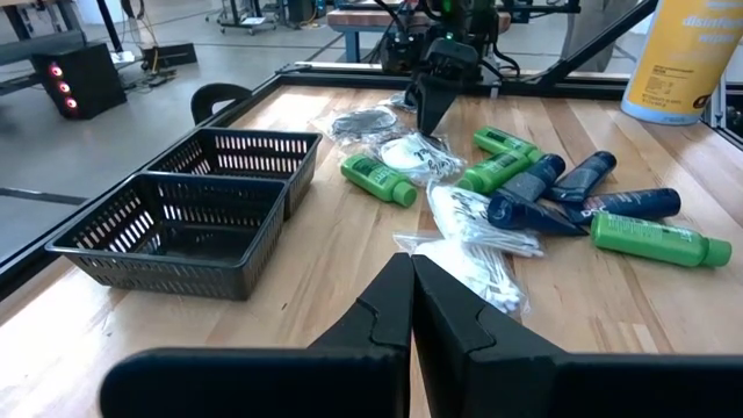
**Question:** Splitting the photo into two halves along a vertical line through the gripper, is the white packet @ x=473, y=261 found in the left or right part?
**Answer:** right

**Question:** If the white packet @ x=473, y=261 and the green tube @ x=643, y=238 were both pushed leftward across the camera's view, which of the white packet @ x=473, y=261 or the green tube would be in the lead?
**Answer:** the white packet

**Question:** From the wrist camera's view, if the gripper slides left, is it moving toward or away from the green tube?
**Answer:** away from

